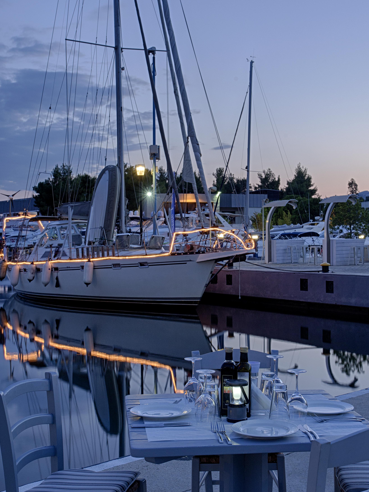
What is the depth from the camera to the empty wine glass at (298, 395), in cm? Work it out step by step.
Opposite edges: (296, 367), (298, 416)
Actual size across the line of sight ~ 23.6 cm
Apparent size = sqrt((298 - 296)**2 + (416 - 367)**2) = 49 px
Focal length ~ 570 px
Distance from the camera = focal length * actual size / apparent size = 570 * 23.6 / 49 = 274.5 cm
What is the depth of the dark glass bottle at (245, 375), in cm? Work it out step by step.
Opposite edges: (245, 346), (247, 415)
Actual size across the line of sight ~ 32.3 cm
Apparent size = sqrt((247 - 245)**2 + (415 - 346)**2) = 69 px
Distance from the camera = focal length * actual size / apparent size = 570 * 32.3 / 69 = 266.8 cm
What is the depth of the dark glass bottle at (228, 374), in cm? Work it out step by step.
Opposite edges: (227, 346), (226, 414)
Actual size across the line of sight ~ 31.1 cm
Apparent size = sqrt((227 - 226)**2 + (414 - 346)**2) = 68 px
Distance from the camera = focal length * actual size / apparent size = 570 * 31.1 / 68 = 260.7 cm
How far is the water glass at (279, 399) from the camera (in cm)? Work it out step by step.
Opposite edges: (279, 382), (279, 419)
Actual size across the line of sight ~ 17.1 cm
Apparent size = 419 - 382 = 37 px
Distance from the camera = focal length * actual size / apparent size = 570 * 17.1 / 37 = 263.4 cm
